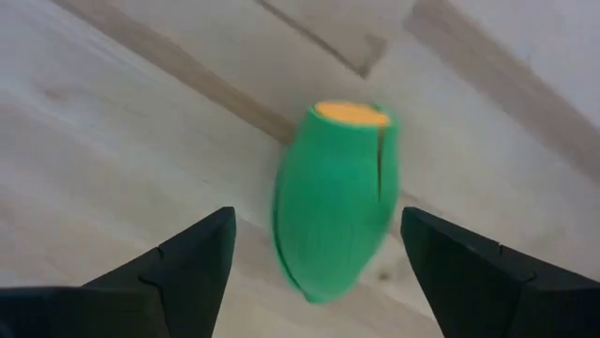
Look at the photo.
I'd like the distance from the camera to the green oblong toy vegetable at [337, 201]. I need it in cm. 10.9 cm
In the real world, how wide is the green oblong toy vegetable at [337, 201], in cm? 4.8 cm
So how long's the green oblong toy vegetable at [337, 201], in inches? 3.3 in
